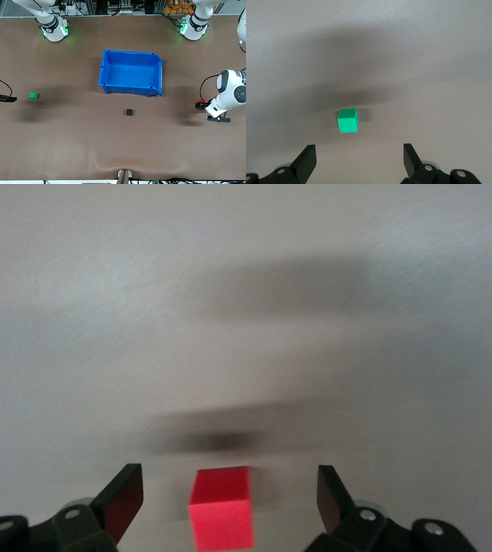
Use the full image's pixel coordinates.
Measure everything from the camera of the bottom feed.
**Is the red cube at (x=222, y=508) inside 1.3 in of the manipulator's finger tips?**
yes

